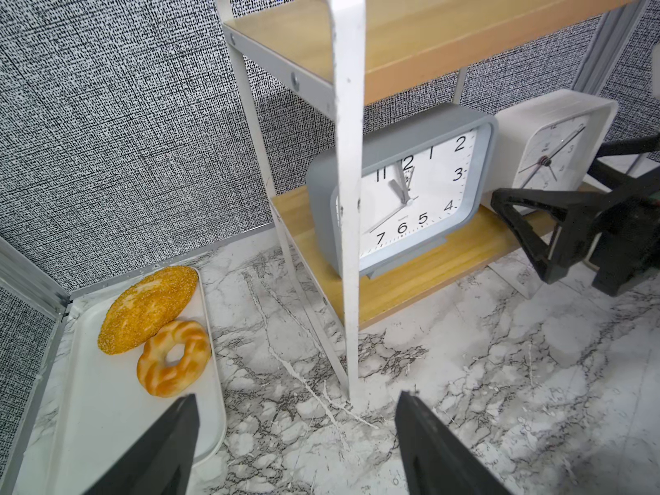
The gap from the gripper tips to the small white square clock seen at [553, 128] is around 28.1 cm.
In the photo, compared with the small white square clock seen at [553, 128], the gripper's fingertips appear lower.
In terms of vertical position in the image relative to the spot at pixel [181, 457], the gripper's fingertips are further up.
